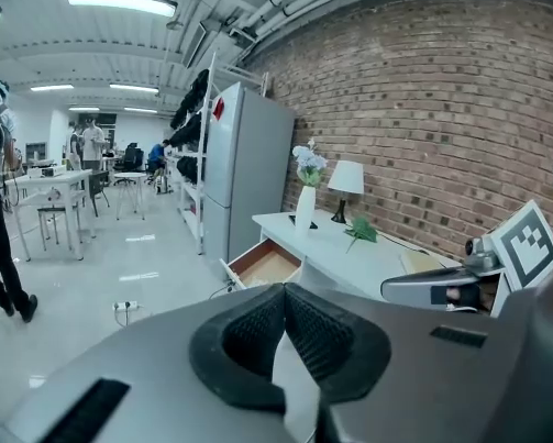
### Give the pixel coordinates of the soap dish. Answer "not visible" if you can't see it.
not visible

